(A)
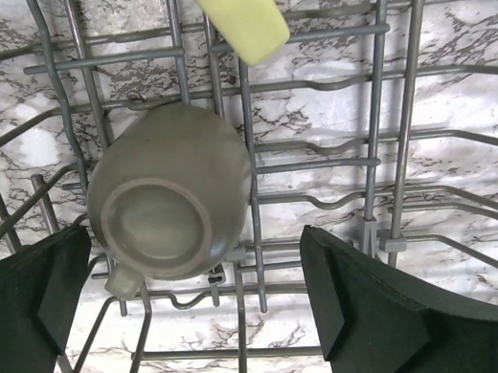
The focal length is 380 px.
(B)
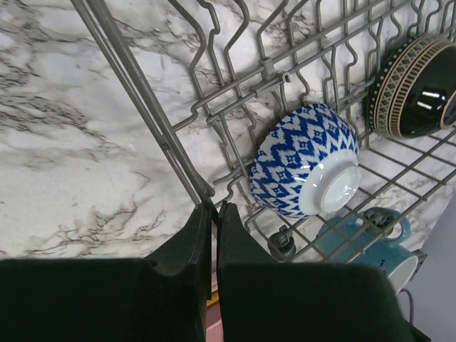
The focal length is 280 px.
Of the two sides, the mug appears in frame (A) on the left.
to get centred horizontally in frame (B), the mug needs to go left.
